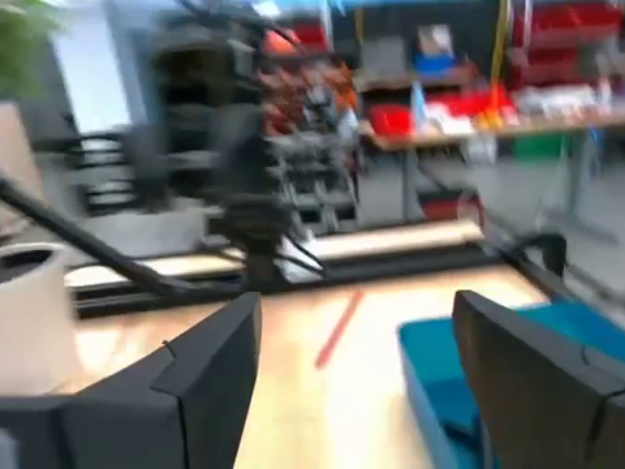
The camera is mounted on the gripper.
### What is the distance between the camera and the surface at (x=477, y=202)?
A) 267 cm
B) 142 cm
A

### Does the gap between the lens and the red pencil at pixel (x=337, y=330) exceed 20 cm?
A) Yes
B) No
A

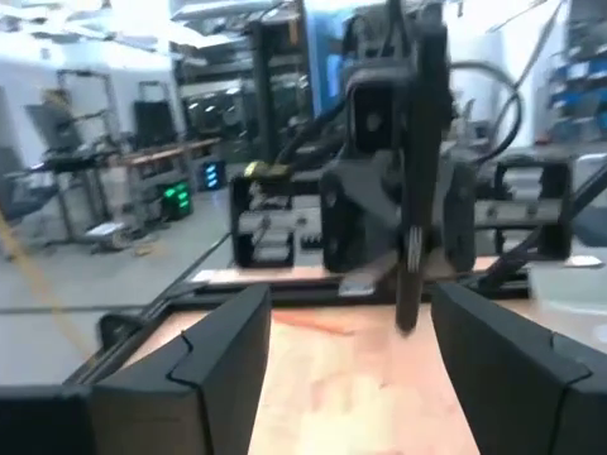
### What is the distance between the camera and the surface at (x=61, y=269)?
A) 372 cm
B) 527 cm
A

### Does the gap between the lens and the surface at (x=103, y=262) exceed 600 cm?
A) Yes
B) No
B

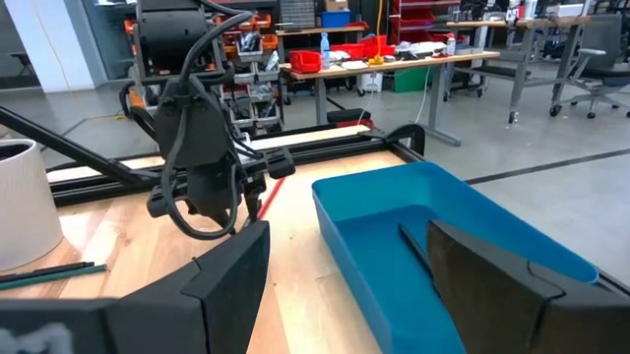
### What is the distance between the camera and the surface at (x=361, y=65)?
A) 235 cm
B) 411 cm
A

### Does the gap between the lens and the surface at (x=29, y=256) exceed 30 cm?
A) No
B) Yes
B

